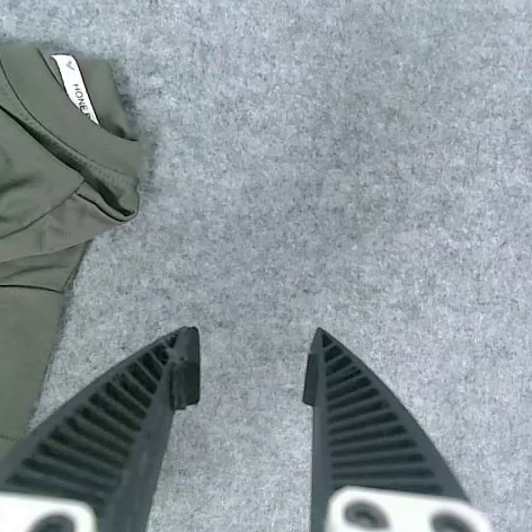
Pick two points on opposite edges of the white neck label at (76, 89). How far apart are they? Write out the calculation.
True size ~ 3.3 cm
Opposite edges: (62, 54), (88, 117)
Apparent size = sqrt((88 - 62)**2 + (117 - 54)**2) = 68 px
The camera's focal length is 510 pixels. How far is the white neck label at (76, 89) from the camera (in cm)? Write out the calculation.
Depth = focal length * true size / apparent size = 510 * 3.3 / 68 = 24.8 cm
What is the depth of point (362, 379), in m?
0.11
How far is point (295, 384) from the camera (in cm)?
31.0
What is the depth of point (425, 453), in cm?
8.7
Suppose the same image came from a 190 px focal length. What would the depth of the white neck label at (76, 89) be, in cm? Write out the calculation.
Depth = focal length * true size / apparent size = 190 * 3.3 / 68 = 9.2 cm
